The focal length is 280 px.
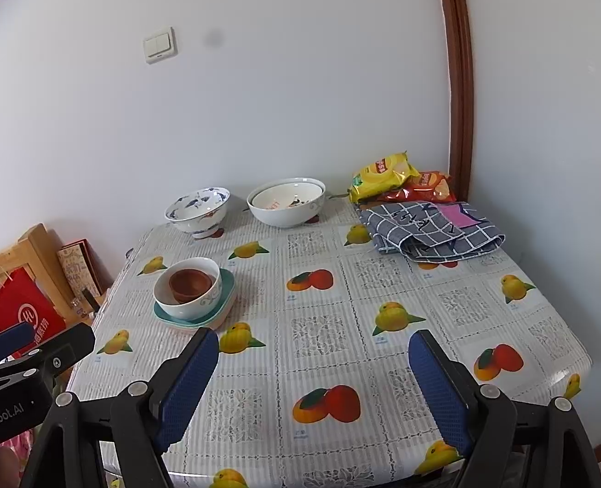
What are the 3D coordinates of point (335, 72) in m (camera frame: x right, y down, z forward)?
(0.087, -0.452, 0.645)

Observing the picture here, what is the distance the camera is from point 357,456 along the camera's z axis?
0.244 metres

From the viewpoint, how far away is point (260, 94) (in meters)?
0.662

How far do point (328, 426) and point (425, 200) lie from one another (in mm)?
560

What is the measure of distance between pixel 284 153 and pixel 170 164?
332 mm

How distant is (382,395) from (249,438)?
0.568 ft

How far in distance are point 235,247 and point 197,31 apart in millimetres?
577

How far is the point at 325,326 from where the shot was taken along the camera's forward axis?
41.7cm

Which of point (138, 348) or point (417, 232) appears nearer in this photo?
point (138, 348)

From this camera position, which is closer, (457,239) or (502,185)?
(457,239)

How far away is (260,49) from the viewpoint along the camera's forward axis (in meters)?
0.595

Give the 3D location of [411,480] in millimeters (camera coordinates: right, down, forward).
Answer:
(129, 281, 230)

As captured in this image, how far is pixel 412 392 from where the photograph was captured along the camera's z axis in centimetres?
30.0

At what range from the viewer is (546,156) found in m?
0.415

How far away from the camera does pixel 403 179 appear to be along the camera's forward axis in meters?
0.636

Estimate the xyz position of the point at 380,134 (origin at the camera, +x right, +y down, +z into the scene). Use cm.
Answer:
(22.5, -31.3, 74.2)

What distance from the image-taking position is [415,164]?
0.793 meters

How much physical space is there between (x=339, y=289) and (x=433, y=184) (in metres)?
0.382

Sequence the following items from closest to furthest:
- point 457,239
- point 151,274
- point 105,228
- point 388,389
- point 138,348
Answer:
point 388,389 → point 138,348 → point 457,239 → point 151,274 → point 105,228

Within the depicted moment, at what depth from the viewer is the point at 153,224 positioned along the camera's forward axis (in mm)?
815

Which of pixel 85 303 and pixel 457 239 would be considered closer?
pixel 457 239

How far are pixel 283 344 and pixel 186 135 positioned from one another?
24.13 inches

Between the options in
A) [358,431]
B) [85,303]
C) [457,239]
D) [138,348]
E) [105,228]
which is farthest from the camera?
[105,228]
